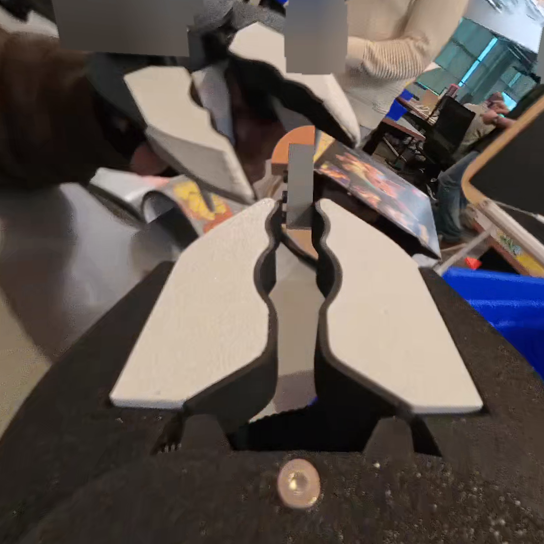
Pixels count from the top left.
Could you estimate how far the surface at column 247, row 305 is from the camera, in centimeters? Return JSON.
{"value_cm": 8.5}

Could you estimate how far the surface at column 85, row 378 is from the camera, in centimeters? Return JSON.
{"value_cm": 7.2}

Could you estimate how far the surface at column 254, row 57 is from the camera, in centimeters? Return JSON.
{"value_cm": 16.3}

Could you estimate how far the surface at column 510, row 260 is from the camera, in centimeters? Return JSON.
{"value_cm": 150.9}

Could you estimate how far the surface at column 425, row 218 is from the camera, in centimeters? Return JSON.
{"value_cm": 60.6}

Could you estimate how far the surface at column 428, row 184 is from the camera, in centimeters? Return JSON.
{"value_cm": 406.3}

